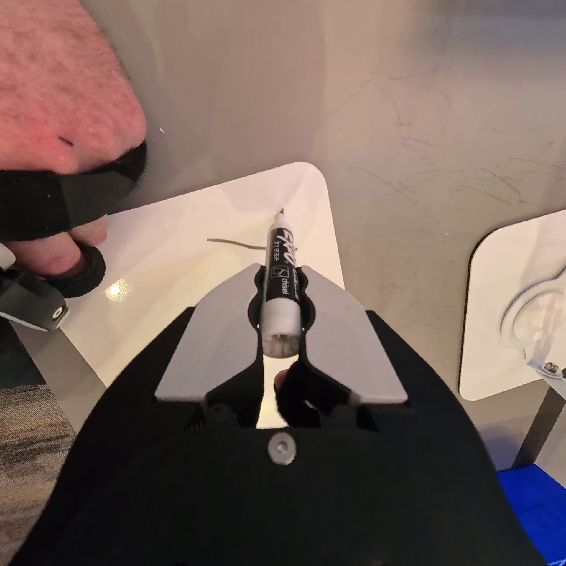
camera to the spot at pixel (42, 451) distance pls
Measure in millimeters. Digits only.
1147

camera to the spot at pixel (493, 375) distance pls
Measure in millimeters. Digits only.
297

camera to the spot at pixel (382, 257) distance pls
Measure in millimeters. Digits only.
213

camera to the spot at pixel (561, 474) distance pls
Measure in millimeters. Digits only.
444

